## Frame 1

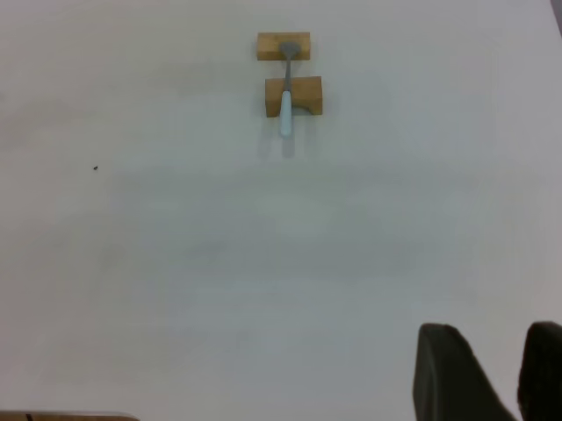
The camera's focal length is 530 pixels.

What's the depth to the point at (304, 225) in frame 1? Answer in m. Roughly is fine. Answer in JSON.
{"value_m": 0.52}
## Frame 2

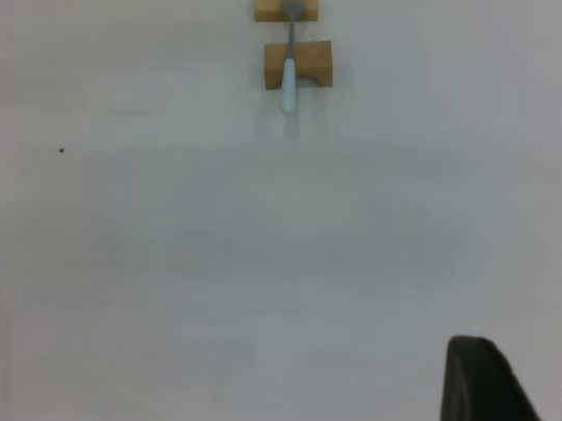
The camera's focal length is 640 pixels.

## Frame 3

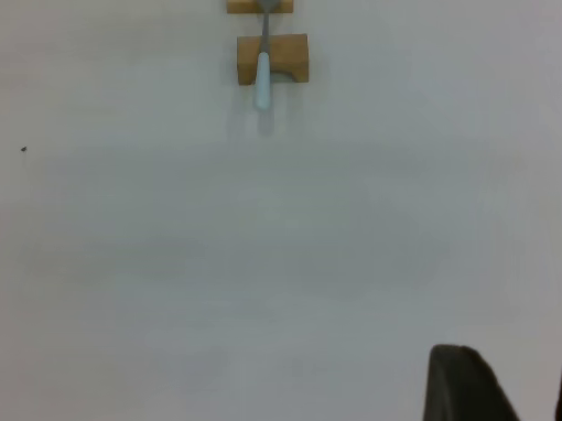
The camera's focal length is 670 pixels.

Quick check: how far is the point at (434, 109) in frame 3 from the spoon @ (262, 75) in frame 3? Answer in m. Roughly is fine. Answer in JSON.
{"value_m": 0.15}
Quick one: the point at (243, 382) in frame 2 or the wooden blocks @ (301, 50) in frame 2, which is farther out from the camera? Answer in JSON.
{"value": "wooden blocks @ (301, 50) in frame 2"}
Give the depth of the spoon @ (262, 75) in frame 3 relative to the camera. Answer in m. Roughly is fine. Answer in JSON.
{"value_m": 0.53}
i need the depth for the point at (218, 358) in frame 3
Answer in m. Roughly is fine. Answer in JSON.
{"value_m": 0.47}
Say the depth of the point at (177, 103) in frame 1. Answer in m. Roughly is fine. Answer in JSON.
{"value_m": 0.60}
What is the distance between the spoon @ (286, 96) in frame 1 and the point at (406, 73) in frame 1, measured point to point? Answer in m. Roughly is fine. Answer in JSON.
{"value_m": 0.16}
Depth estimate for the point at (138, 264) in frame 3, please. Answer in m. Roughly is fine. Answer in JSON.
{"value_m": 0.50}
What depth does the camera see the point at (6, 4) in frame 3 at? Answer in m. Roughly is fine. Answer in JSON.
{"value_m": 0.62}
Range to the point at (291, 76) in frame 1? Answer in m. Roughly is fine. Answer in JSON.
{"value_m": 0.61}
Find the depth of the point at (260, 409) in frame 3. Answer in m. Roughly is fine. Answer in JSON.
{"value_m": 0.45}
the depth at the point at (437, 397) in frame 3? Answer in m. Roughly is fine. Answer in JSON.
{"value_m": 0.11}
